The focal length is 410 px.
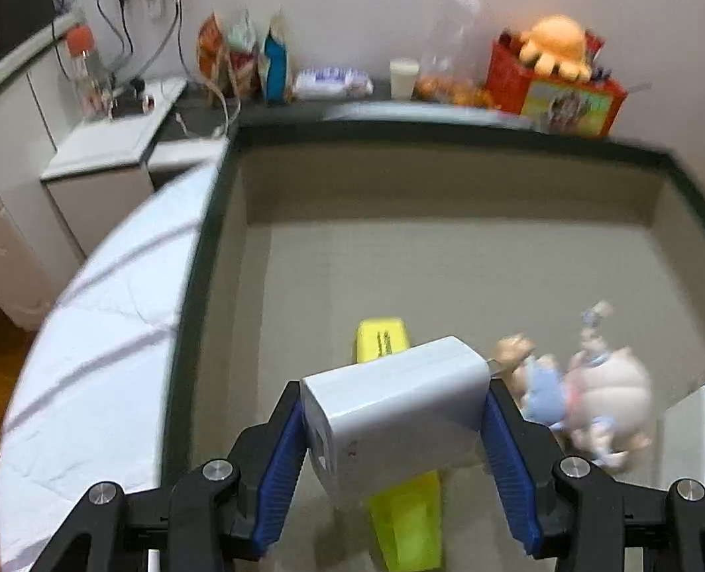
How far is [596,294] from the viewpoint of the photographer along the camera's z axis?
201mm

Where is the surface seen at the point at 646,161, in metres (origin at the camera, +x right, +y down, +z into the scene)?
(0.193, -0.084, 0.211)

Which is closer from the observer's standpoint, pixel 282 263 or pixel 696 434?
pixel 696 434

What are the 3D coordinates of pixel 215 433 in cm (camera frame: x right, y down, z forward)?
(-5.3, 5.6, 14.3)

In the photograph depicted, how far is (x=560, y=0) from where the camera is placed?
2.619ft

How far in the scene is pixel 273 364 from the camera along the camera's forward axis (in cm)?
17.6

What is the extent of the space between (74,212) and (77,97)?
11.94 inches

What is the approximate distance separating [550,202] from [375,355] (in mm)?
158

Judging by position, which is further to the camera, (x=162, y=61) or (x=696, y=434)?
(x=162, y=61)

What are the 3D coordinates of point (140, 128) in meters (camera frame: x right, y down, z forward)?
(-0.502, -0.362, 0.813)

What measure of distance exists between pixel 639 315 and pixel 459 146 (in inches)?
5.61

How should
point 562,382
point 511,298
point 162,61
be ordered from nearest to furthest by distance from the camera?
point 562,382
point 511,298
point 162,61

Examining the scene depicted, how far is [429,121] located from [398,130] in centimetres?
1.7

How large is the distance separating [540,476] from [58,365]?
0.22 meters

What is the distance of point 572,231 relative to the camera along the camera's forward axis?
0.23 metres

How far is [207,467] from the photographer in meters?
0.08

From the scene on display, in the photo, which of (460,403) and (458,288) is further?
(458,288)

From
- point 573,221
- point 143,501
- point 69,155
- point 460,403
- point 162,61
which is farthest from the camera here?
point 162,61

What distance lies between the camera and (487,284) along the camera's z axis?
0.668 feet

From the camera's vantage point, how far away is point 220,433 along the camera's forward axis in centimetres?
14.9

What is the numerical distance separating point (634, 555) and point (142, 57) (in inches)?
50.74

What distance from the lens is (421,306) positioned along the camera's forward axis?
0.20 m

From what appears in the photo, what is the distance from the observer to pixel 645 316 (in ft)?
0.63
